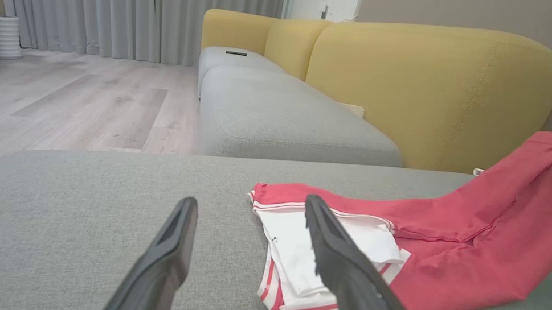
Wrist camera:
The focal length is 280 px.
Input: How far back from the lens is the surface at (233, 281)?
[A] 0.23 metres
[B] 0.37 metres
Output: A
Input: What distance separates the surface at (75, 109) from the camera?
[A] 0.46 metres
[B] 0.84 metres
[C] 1.54 metres
Output: C
Input: What is the distance between the camera and the surface at (148, 88)?
[A] 4.28 metres
[B] 2.26 metres
Output: B
Input: In this picture, how far from the camera is the surface at (21, 114)?
[A] 2.38 metres
[B] 0.44 metres
[C] 1.35 metres
[D] 0.77 metres
Output: C
Input: What's the depth to the surface at (167, 178)?
[A] 1.69 metres
[B] 0.37 metres
[C] 0.79 metres
Output: B
Input: Which is the closer of the two, the surface at (340, 31) or the surface at (238, 218)?
[A] the surface at (340, 31)
[B] the surface at (238, 218)
Output: B
